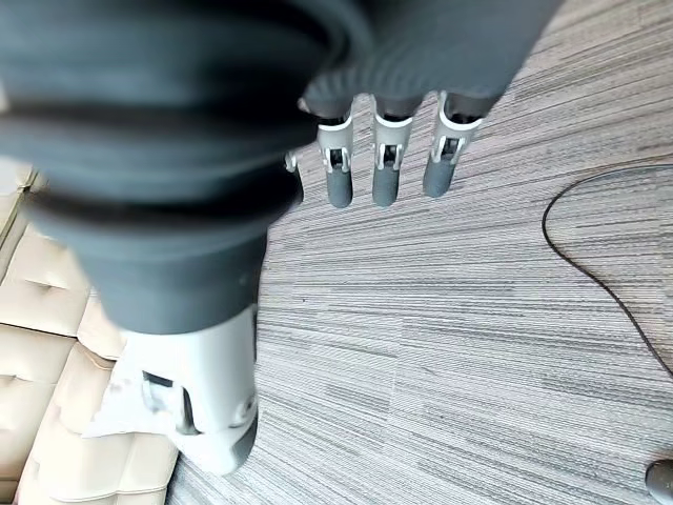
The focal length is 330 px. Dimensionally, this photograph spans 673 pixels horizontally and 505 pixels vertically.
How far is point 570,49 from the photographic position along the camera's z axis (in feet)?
2.149

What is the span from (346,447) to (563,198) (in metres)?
0.686

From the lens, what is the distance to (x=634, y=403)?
1.543 ft

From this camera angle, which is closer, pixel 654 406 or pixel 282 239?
pixel 654 406

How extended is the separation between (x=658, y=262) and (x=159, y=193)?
0.693 metres

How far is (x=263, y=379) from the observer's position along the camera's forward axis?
3.426 feet

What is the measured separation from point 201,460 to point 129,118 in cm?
10.6

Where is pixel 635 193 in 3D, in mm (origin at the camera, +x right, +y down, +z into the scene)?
(507, -123, 535)

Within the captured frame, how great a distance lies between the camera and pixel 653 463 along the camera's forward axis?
438mm

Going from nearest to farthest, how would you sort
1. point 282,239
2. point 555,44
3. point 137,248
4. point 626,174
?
point 137,248
point 626,174
point 555,44
point 282,239

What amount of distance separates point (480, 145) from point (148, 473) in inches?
54.36

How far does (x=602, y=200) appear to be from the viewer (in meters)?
0.565

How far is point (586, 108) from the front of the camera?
60.8 cm

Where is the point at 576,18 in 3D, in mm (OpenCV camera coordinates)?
(515, -507, 663)

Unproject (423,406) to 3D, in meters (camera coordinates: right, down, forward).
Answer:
(0.207, 0.282, 0.681)

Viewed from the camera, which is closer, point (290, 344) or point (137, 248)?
point (137, 248)

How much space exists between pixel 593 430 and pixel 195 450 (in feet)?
2.032

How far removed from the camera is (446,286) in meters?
0.716

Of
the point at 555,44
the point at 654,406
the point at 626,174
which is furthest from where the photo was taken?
the point at 555,44

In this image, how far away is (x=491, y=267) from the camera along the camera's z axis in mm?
661

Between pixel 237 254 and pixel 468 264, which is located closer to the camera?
pixel 237 254

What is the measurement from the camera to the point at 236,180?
0.171 ft

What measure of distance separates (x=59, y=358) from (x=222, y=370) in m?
1.724
